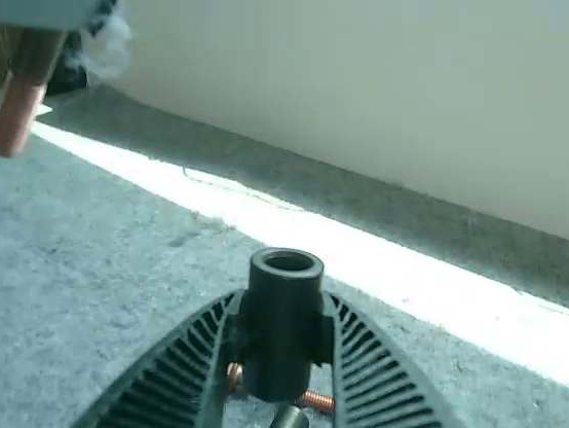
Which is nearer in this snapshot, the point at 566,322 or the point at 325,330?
the point at 325,330

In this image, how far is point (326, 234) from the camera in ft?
1.362

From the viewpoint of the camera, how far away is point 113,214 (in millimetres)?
424

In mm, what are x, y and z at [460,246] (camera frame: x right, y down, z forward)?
(157, 29, 408)

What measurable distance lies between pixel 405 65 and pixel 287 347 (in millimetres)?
405

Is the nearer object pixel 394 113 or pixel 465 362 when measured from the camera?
pixel 465 362

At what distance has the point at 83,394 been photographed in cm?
26.0

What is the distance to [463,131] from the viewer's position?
1.469 feet

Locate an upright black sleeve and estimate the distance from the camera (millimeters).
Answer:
[283, 311], 108 millimeters

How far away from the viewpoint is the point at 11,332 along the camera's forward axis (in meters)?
0.295

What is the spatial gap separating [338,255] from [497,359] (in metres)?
0.142

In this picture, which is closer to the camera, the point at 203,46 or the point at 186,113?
the point at 203,46

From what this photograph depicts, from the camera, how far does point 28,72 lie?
130 mm

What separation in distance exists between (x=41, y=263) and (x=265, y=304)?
1.003ft

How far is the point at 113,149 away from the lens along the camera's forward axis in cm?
54.6

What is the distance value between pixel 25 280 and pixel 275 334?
0.968ft

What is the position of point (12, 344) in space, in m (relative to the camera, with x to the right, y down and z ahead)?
(-0.165, 0.079, 0.288)

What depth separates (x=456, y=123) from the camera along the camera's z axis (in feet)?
1.472
